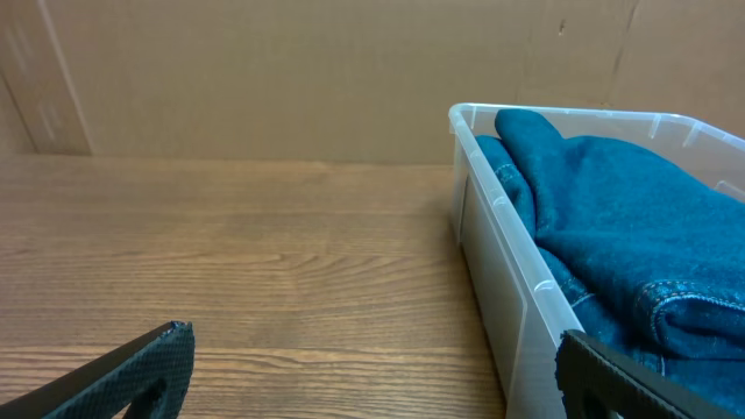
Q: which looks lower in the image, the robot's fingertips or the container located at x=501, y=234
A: the robot's fingertips
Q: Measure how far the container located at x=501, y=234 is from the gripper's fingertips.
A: about 15.0 cm
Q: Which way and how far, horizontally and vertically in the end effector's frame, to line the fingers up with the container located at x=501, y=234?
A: right: 7.5 cm, then down: 3.9 cm
